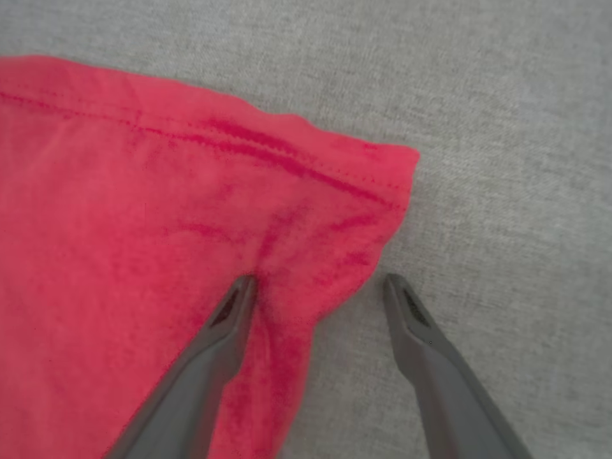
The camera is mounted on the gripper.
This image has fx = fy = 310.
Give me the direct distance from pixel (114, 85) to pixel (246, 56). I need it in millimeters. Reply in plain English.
My estimate is 50 millimeters.

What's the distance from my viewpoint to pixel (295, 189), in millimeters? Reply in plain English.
Close to 104 millimeters.

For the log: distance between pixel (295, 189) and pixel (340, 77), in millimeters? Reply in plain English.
45 millimeters or so.

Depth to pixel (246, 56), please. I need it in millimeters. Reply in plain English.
117 millimeters from the camera.

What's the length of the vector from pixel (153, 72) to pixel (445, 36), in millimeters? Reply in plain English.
Approximately 109 millimeters.

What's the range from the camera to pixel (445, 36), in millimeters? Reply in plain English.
Around 114 millimeters.

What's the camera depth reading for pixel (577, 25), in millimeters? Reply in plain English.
Its depth is about 114 millimeters.

